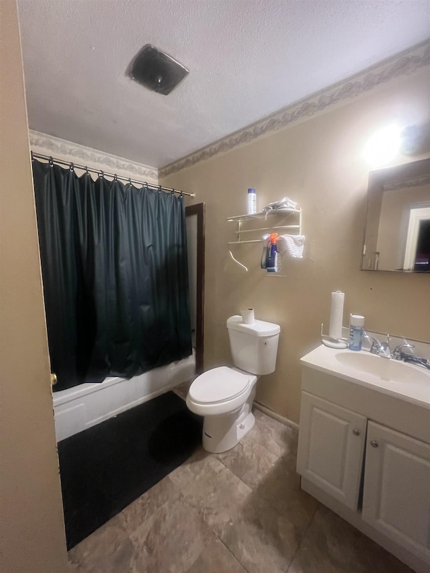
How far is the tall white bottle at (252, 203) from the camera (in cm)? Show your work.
Endpoints: (251, 188), (251, 214)
Physical size: about 19.8 cm
Size in the image = 214 - 188 = 26 px
Focal length: about 230 px
Distance = focal length * physical size / size in the image = 230 * 19.8 / 26 = 175.2 cm
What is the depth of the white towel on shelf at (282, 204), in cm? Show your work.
Endpoints: (263, 209), (297, 206)
Physical size: about 22.4 cm
Size in the image = sqrt((297 - 263)^2 + (209 - 206)^2) = 34 px
Distance = focal length * physical size / size in the image = 230 * 22.4 / 34 = 151.5 cm
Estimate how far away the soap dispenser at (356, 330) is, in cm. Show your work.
Endpoints: (357, 314), (354, 350)
Physical size: about 20.1 cm
Size in the image = sqrt((357 - 354)^2 + (350 - 314)^2) = 36 px
Distance = focal length * physical size / size in the image = 230 * 20.1 / 36 = 128.4 cm
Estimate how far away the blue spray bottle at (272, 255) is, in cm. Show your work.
Endpoints: (273, 233), (272, 272)
Physical size: about 27.2 cm
Size in the image = sqrt((273 - 272)^2 + (272 - 233)^2) = 39 px
Distance = focal length * physical size / size in the image = 230 * 27.2 / 39 = 160.4 cm
